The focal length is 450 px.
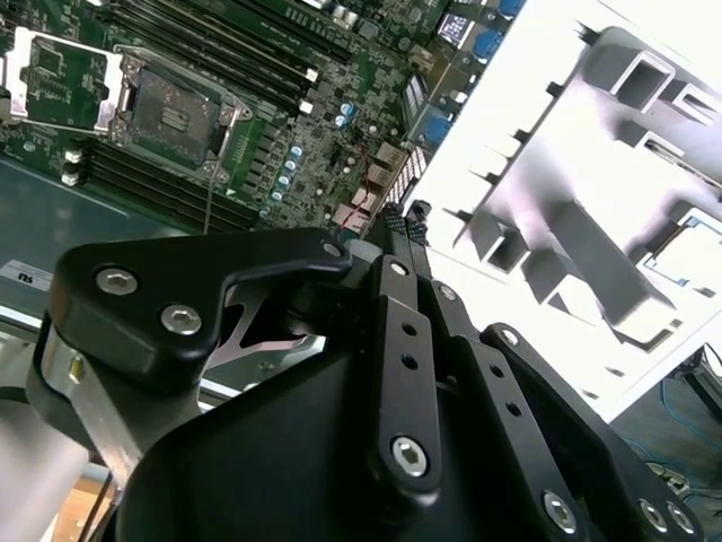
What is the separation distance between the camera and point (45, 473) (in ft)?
1.252

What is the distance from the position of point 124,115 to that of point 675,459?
228.6 cm

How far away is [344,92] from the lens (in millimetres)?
320

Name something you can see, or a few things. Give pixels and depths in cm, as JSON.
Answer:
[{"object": "socket", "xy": [170, 114], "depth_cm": 33.1}, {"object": "cpu", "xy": [688, 254], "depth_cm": 37.8}]

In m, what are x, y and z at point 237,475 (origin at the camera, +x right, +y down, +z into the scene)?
(-0.016, 0.027, 0.057)

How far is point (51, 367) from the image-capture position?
7.9 cm

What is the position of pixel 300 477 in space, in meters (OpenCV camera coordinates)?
(-0.008, 0.029, 0.061)

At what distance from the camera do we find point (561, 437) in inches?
3.74

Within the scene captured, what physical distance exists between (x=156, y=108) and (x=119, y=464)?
1.048ft

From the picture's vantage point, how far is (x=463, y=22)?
0.296 metres

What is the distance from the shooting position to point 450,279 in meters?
0.427

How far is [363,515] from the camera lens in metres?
0.060

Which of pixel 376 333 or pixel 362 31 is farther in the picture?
pixel 362 31

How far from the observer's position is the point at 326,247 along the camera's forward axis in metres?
0.114

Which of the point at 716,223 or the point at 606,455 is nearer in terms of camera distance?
the point at 606,455

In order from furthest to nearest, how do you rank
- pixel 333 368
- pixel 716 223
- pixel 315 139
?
pixel 716 223 → pixel 315 139 → pixel 333 368

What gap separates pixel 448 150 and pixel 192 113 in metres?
0.223

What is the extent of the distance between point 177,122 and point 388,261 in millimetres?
279
